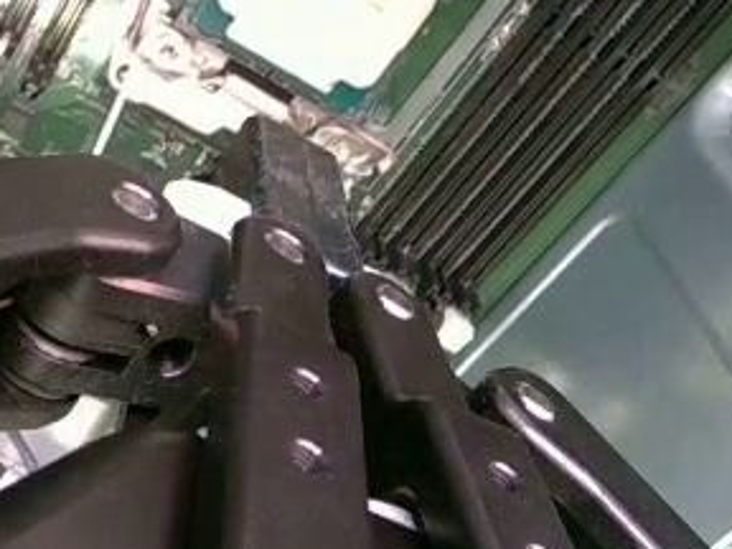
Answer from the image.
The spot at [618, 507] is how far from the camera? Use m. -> 0.115
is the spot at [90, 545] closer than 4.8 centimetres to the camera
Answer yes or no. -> No
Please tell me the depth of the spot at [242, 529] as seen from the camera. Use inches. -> 2.8
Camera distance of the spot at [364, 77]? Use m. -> 0.236
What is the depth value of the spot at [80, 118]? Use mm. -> 242
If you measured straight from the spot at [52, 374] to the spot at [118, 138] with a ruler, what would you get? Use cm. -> 15.1
